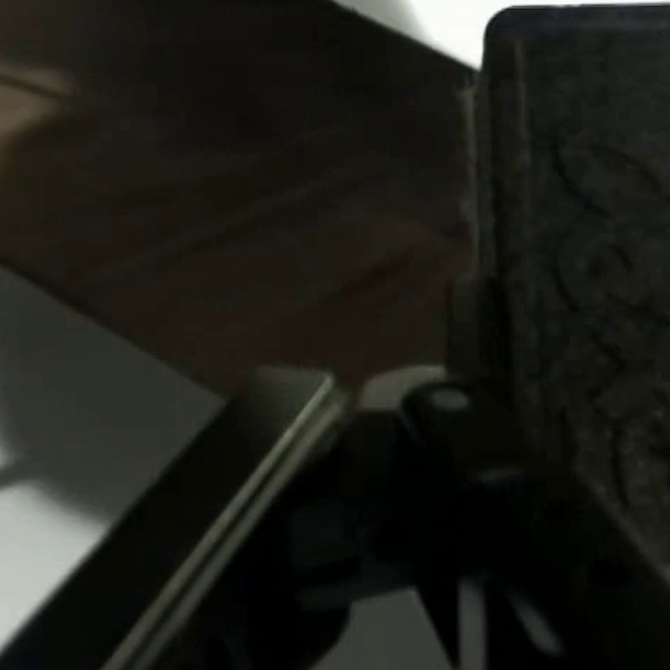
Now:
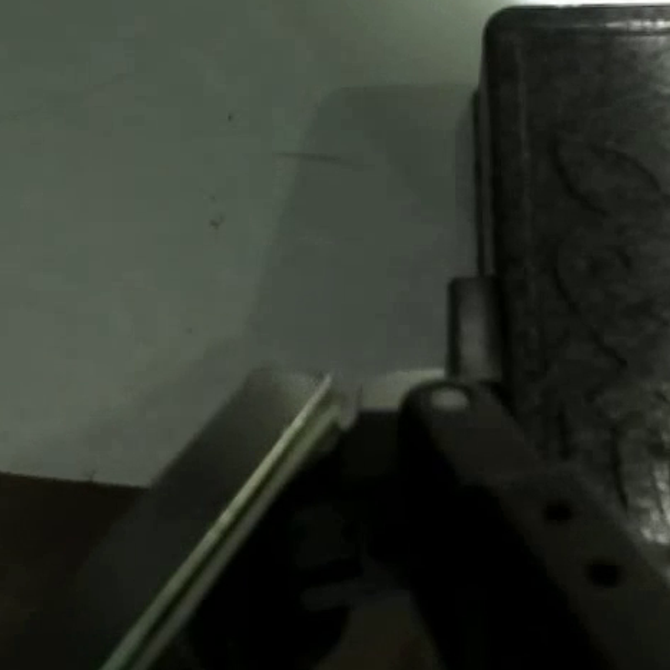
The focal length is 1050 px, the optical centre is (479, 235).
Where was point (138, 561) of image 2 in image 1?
on the gripper
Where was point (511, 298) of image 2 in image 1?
on the gripper
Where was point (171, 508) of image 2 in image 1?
on the gripper
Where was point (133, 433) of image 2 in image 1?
out of view
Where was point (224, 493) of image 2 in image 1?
on the gripper
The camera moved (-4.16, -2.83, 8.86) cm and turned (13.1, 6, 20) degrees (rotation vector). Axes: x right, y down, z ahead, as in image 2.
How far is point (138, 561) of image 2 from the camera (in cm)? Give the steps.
In image 1: it moves with the camera, so can't triangulate
Depth ≈ 9.4 cm
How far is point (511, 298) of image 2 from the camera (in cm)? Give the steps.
In image 1: it moves with the camera, so can't triangulate
Depth ≈ 15.7 cm
